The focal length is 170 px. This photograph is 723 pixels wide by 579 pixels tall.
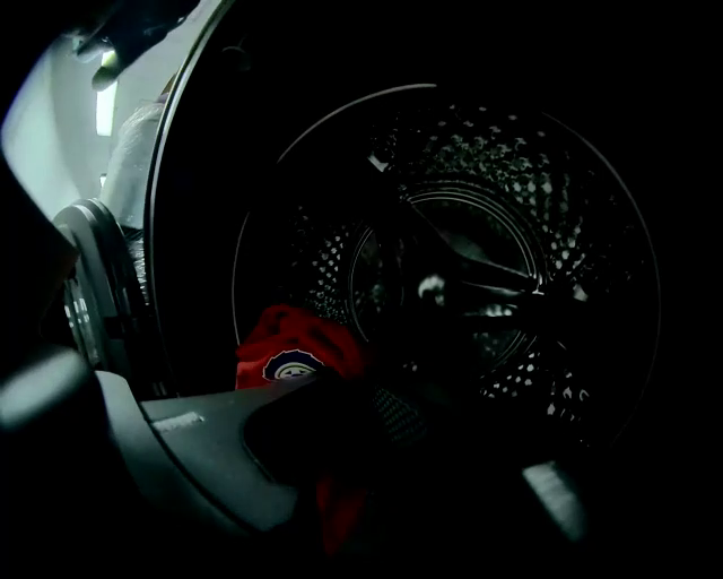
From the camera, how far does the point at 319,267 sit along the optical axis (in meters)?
0.430

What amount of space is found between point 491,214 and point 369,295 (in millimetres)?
374

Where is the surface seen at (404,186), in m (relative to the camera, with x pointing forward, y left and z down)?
(0.379, -0.112, -0.248)

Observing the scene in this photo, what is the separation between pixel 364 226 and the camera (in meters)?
0.468

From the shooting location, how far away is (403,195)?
0.394 m

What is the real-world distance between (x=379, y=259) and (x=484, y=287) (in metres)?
0.271

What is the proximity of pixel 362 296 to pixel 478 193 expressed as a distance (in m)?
0.402

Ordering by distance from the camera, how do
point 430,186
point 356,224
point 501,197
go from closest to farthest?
point 501,197
point 430,186
point 356,224

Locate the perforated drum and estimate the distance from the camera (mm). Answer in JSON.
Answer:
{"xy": [497, 283], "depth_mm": 312}

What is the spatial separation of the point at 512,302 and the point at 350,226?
43.6 centimetres

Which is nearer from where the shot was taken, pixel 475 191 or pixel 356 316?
pixel 475 191

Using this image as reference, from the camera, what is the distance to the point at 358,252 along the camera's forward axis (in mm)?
493

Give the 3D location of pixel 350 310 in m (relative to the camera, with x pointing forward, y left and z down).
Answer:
(0.525, 0.027, 0.074)

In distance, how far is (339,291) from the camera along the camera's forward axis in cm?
50.8

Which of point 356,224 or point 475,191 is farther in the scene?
point 356,224

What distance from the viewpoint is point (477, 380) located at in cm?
35.1

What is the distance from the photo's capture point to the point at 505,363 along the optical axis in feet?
1.041

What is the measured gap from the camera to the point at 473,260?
12.97 inches
